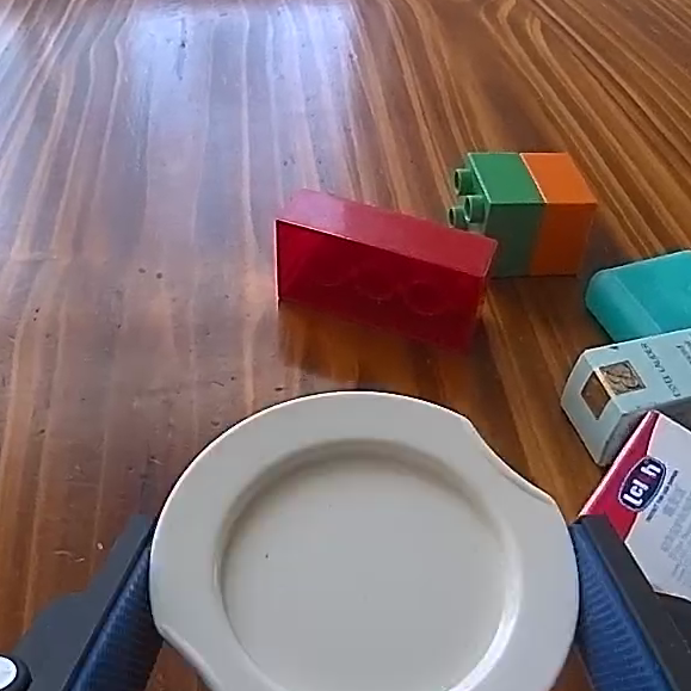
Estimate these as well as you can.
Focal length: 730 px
Toward the green-and-orange block seen at (x=524, y=199), the red block seen at (x=371, y=265) needs a camera-frame move of 5 cm to the right, 2 cm up and 2 cm forward.
Moving the teal case seen at (x=670, y=291) over to the white lid requires a horizontal shift in the frame to the left.
Pushing the white lid to the red block seen at (x=371, y=265) moves it, in depth from the camera, farther
